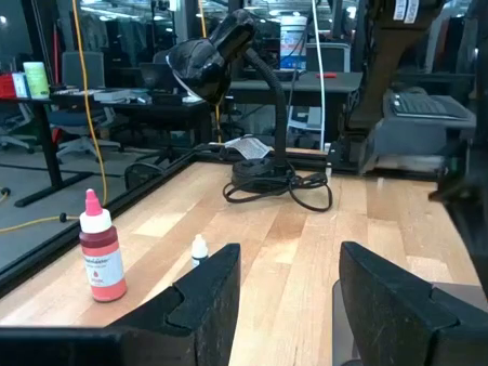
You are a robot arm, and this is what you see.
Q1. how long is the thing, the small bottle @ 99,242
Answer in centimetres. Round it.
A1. 12

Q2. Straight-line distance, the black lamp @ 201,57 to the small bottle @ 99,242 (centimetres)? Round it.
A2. 40

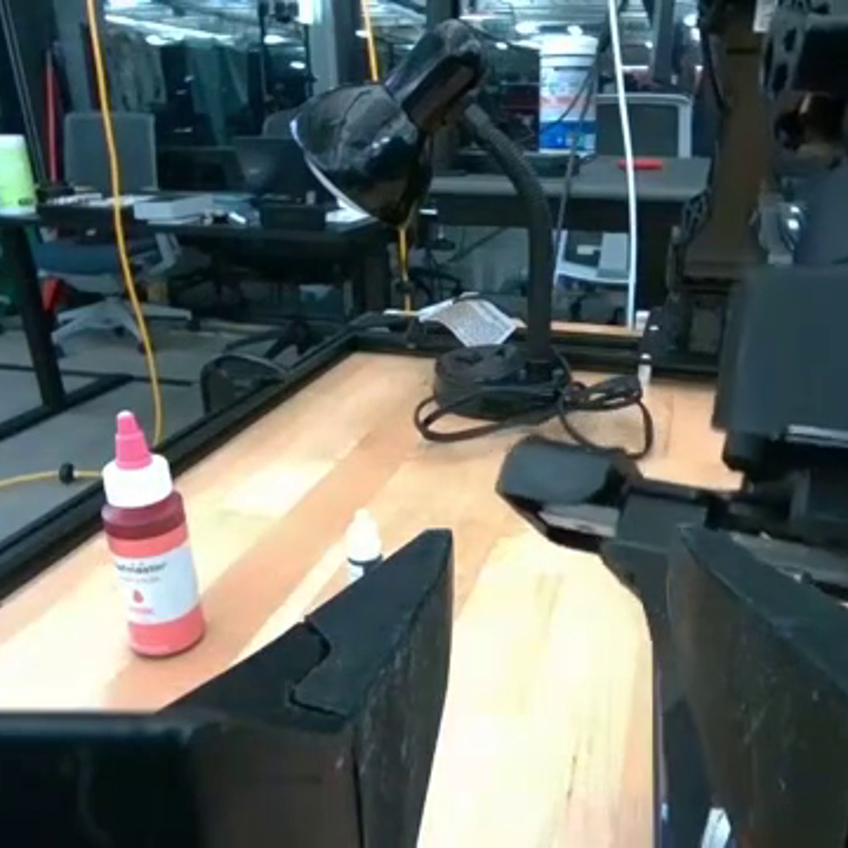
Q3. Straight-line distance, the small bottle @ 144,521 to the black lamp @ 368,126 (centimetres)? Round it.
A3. 40

